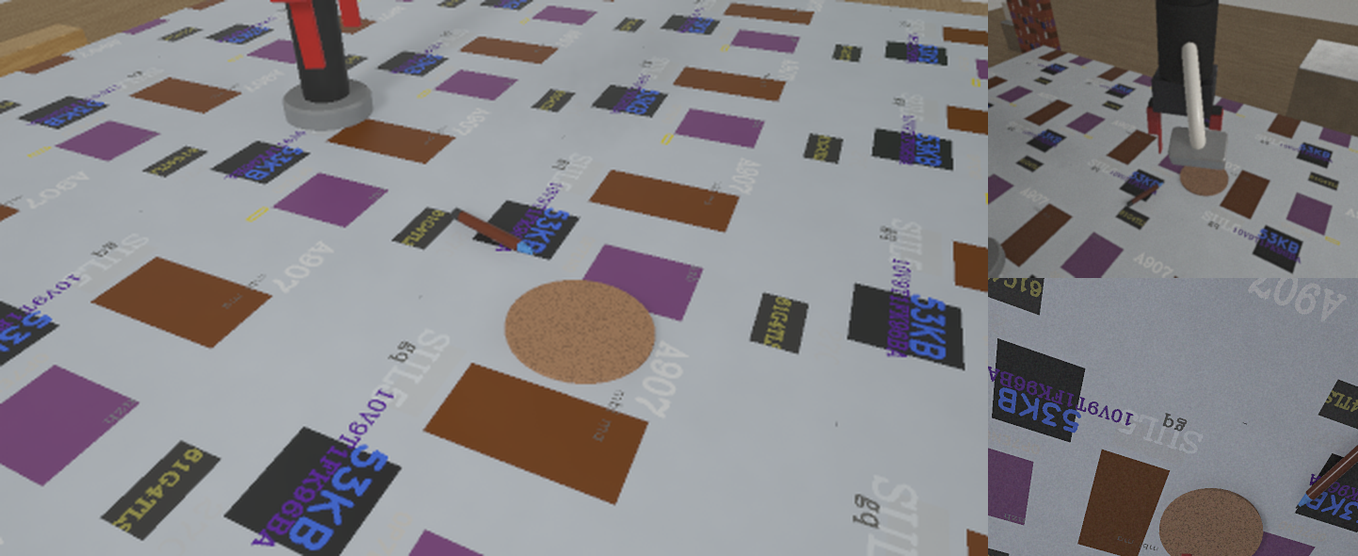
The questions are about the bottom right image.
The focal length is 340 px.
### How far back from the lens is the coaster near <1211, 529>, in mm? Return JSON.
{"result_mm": 303}

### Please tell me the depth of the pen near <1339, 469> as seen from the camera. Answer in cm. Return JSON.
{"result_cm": 26.3}

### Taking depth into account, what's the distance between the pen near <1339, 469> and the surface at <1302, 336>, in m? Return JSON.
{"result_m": 0.109}

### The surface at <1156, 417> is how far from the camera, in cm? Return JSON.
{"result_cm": 26.9}

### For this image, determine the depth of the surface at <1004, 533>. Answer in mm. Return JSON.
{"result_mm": 330}

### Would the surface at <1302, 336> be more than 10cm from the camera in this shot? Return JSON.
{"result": true}

